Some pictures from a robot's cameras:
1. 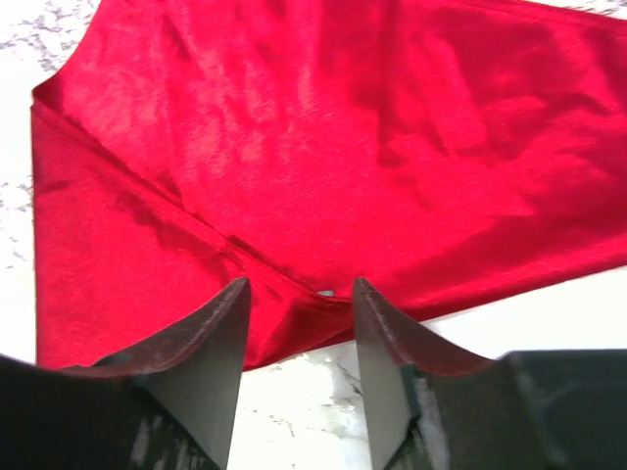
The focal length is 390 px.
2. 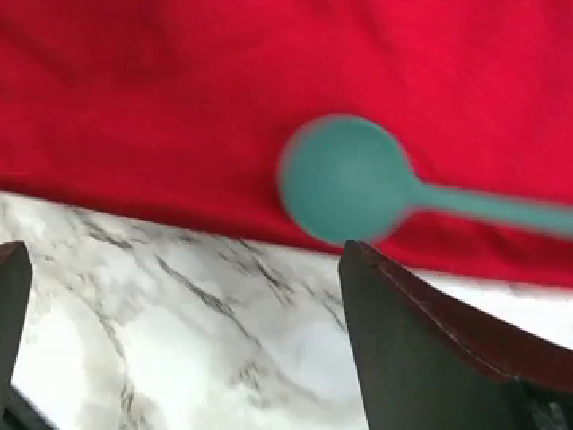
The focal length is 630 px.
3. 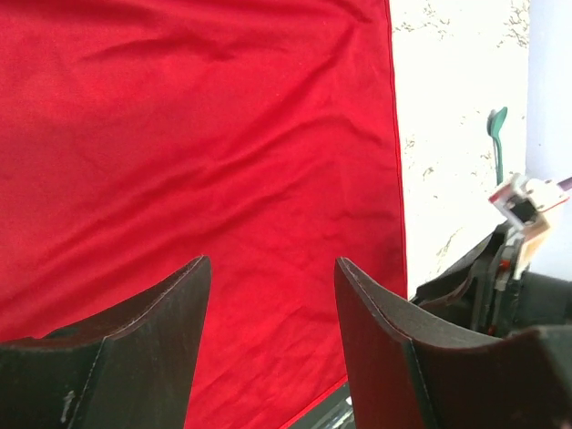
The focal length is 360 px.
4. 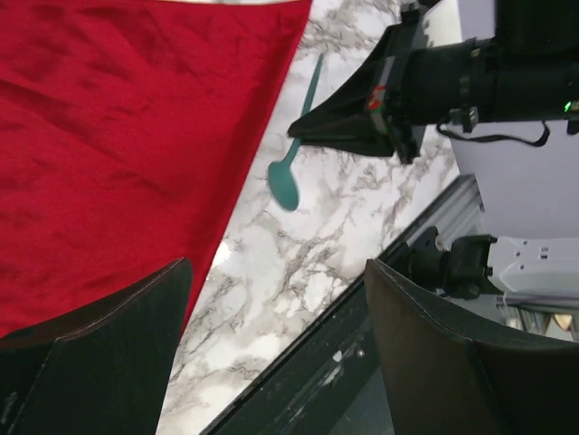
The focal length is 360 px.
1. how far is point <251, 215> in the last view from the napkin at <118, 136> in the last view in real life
approx. 0.158 m
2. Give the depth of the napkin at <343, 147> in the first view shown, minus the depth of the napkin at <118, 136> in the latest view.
-0.124 m
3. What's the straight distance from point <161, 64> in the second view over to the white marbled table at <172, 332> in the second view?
approx. 0.097 m
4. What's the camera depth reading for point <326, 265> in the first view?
approx. 0.188 m
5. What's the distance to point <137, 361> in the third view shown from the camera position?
approx. 0.077 m
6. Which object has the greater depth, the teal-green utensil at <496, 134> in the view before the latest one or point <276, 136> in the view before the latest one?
the teal-green utensil at <496, 134> in the view before the latest one
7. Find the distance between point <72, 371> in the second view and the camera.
approx. 0.231 m
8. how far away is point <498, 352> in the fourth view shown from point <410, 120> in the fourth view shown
approx. 0.231 m
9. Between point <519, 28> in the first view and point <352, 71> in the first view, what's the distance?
approx. 0.081 m
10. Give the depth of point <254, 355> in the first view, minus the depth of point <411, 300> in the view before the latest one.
-0.242 m
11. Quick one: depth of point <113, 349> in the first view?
approx. 0.213 m
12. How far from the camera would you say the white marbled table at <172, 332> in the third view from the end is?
approx. 0.229 m
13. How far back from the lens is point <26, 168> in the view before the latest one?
approx. 0.201 m
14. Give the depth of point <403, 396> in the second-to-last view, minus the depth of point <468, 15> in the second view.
-0.149 m
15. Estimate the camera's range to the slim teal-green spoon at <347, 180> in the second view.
approx. 0.213 m
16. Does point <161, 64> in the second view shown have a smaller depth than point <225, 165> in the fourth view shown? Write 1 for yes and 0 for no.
1
